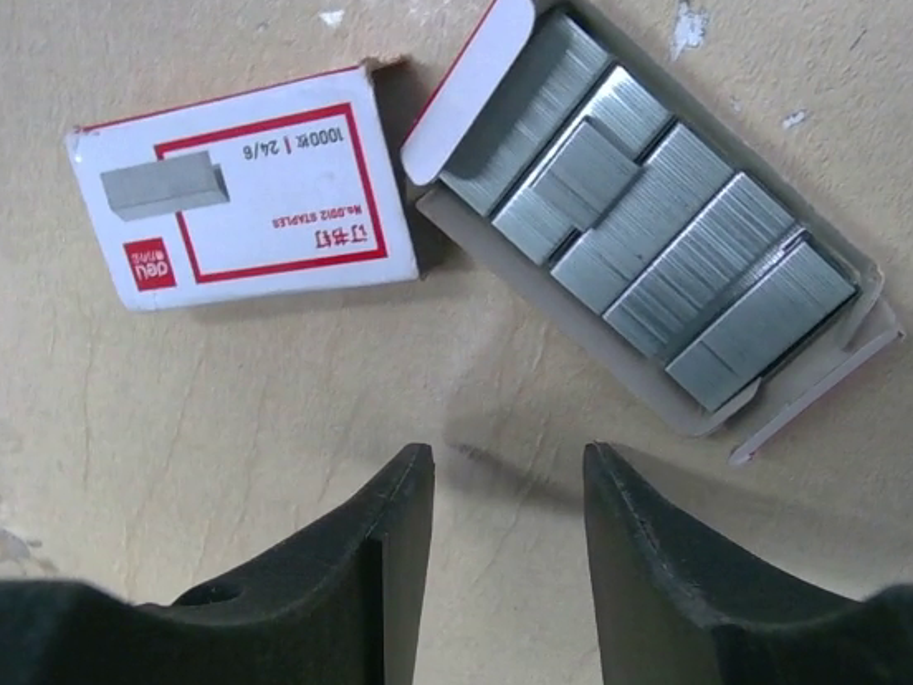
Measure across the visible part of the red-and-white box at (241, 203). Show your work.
True size ≈ 3.5 cm
Edges: (218, 100), (261, 294)
Size in pixels = √((261 − 218)² + (294 − 100)²) = 199 px
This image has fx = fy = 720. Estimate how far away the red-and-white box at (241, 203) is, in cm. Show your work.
Distance = focal length × true size / size in pixels = 720 × 3.5 / 199 = 12.7 cm
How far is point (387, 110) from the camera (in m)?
0.13
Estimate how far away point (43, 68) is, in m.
0.15
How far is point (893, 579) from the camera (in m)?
0.14
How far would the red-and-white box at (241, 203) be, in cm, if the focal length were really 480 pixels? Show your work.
Distance = focal length × true size / size in pixels = 480 × 3.5 / 199 = 8.4 cm
